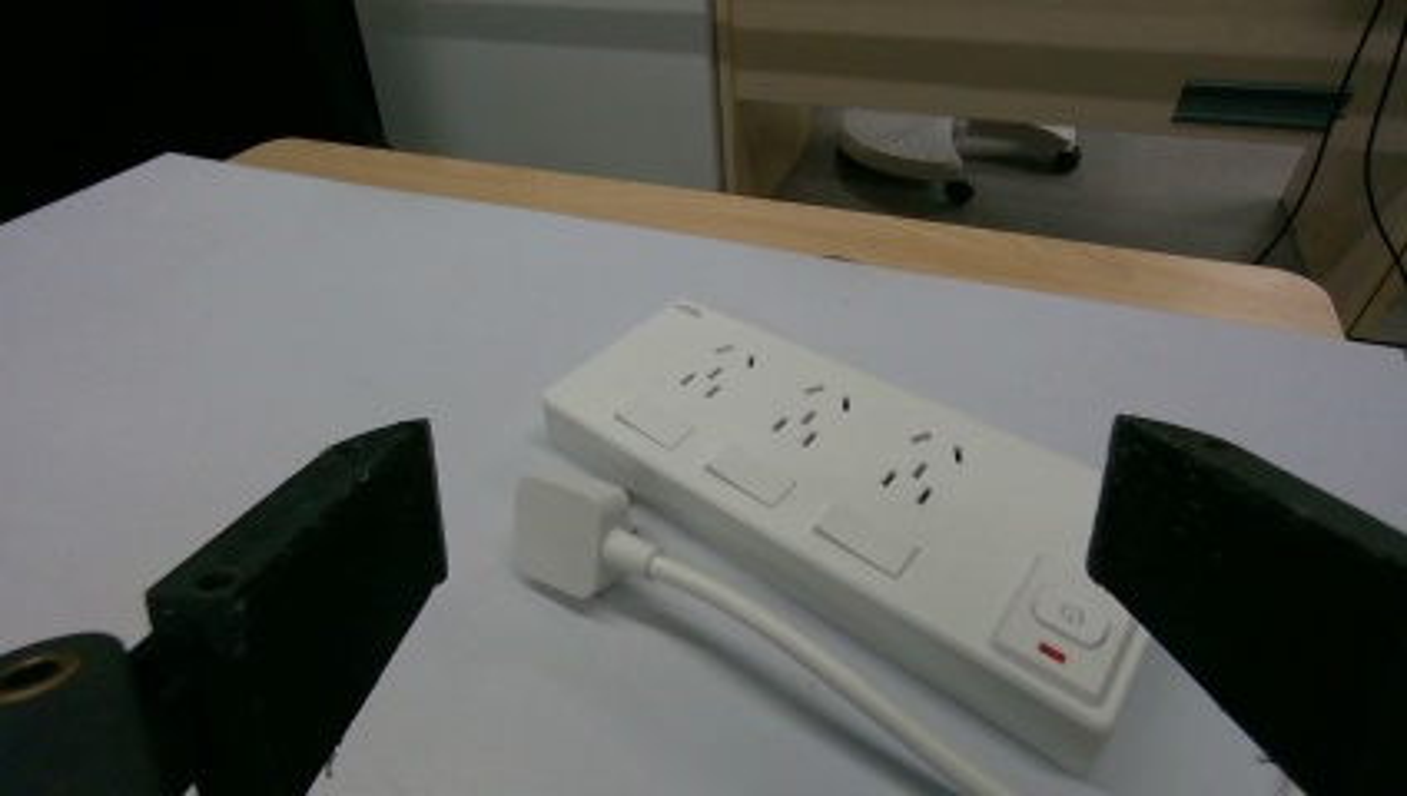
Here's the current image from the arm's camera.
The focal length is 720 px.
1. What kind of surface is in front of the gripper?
It is a table with a pale covering and a light wood edge.
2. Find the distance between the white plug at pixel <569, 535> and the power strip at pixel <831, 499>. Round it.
Approximately 8 cm.
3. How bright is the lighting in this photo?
Fairly dim, with soft shadows.
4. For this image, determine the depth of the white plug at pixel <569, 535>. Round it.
Approximately 23 cm.
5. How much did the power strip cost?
Can't tell from the photo.
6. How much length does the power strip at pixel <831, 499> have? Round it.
Approximately 21 cm.
